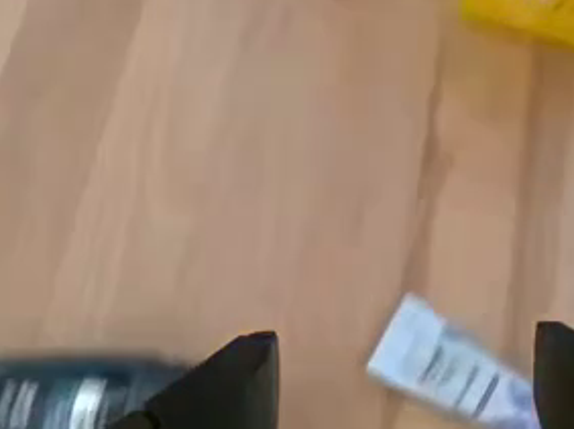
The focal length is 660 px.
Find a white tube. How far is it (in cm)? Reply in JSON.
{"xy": [448, 375], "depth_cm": 26.4}
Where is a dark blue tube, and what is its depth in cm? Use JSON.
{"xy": [62, 405], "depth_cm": 21.8}
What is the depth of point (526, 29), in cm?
32.0
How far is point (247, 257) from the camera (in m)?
0.277
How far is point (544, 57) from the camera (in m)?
0.331
